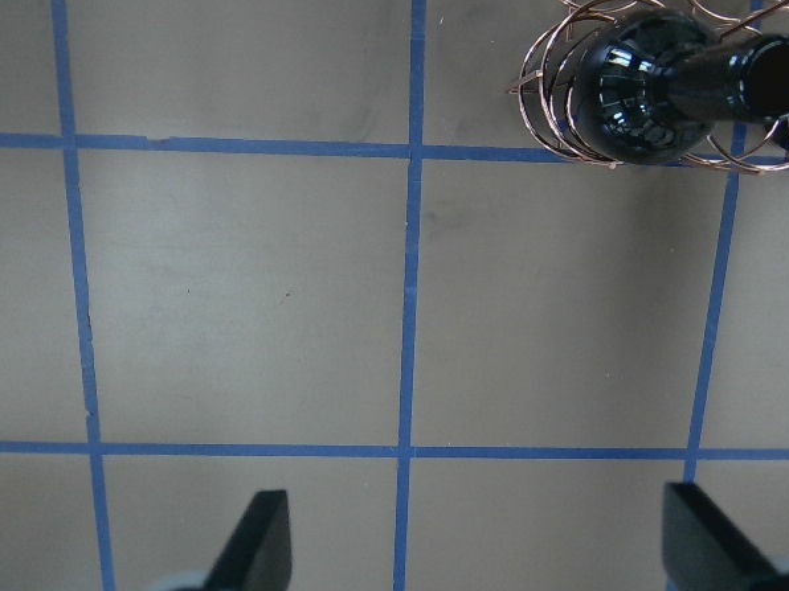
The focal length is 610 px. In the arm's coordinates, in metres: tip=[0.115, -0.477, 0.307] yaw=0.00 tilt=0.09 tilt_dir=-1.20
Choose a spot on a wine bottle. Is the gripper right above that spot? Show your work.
Wine bottle: at (651, 81)
Going straight down, the gripper lands at: (430, 281)
Gap right in the image ≈ 0.090 m
Gap up in the image ≈ 0.120 m
Image right, in the arm's axes = (cos(yaw), sin(yaw)) = (cos(0.00), sin(0.00)) = (1.000, 0.000)
Image up, in the arm's axes = (-sin(yaw), cos(yaw)) = (0.000, 1.000)
Move = gap right × image right + gap up × image up = 0.090 × (1.000, 0.000) + 0.120 × (0.000, 1.000) = (0.090, 0.120) m
New position = tip + move = (0.115, -0.477) + (0.090, 0.120) = (0.205, -0.357) m
Length of the move = √(0.090² + 0.120²) = 0.150 m
Lined up (within 0.02 m)? 0.150 ≥ 0.02, so no
